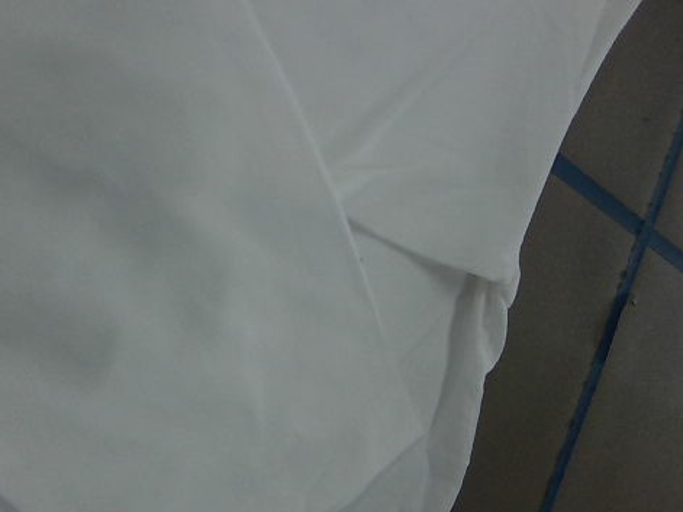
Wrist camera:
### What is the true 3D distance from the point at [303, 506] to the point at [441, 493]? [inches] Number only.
2.9

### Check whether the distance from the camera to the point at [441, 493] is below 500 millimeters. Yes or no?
yes

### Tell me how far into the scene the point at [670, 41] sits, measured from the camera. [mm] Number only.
367

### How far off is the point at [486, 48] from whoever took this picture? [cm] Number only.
28.3

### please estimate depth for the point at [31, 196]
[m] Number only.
0.187

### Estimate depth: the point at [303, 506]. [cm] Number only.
25.7

